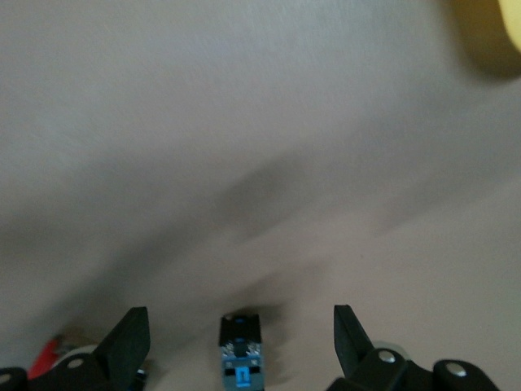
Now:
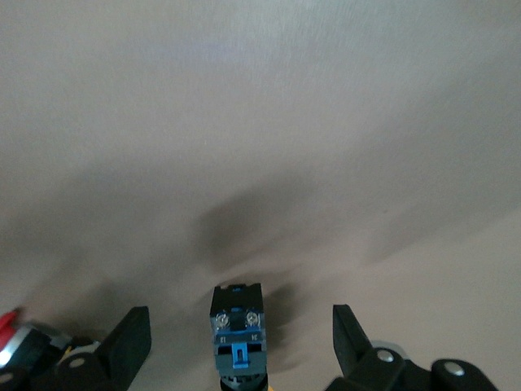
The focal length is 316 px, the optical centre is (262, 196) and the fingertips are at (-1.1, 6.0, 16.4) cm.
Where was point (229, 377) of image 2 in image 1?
out of view
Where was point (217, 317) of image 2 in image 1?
[224, 346]
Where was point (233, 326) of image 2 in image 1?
[236, 353]
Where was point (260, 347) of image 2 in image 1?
[259, 369]
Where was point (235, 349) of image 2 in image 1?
[238, 371]
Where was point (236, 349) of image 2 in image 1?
[239, 371]
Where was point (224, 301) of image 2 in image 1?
[229, 332]
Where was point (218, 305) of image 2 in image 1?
[225, 335]
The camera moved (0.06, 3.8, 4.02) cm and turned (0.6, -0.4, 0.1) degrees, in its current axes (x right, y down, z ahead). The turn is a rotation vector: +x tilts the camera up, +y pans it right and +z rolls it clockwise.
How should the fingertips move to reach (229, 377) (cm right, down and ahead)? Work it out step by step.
In image 1: out of view, so can't triangulate
Depth by eye ≈ 18.0 cm
Right of the camera = (x − centre x) × depth ÷ focal length = (229 − 262) × 18.0 ÷ 316 = -1.9 cm
Down from the camera = (y − centre y) × depth ÷ focal length = (377 − 196) × 18.0 ÷ 316 = 10.3 cm
Offset = (right, down, depth) − fingertips = (-1.9, 10.3, 18.0) − (-1.1, 6.0, 16.4) = (-0.8, 4.3, 1.6) cm
Is that point where the fingertips would close? no
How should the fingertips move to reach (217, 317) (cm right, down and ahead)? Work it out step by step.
In image 1: (224, 346)
Lens distortion: small
Without the rotation = (224, 346) rotated by (-0.6, 0.4, -0.1) degrees = (226, 350)
Shift in y = 350 − 317 = 33 px
Pixels from centre = 350 − 196 = 154 px
Depth = (focal length × move down − pixels from centre × move ahead) ÷ shift = (316 × 3.8 − 154 × 4.02) ÷ 33 = (1200.8 − 619.08) ÷ 33 = 581.72 ÷ 33 = 17.6 cm
Right of the camera = (x − centre x) × depth ÷ focal length = (217 − 262) × 17.6 ÷ 316 = -2.5 cm
Down from the camera = (y − centre y) × depth ÷ focal length = (317 − 196) × 17.6 ÷ 316 = 6.7 cm
Offset = (right, down, depth) − fingertips = (-2.5, 6.7, 17.6) − (-1.1, 6.0, 16.4) = (-1.4, 0.7, 1.2) cm
Is that point where the fingertips would close? maybe
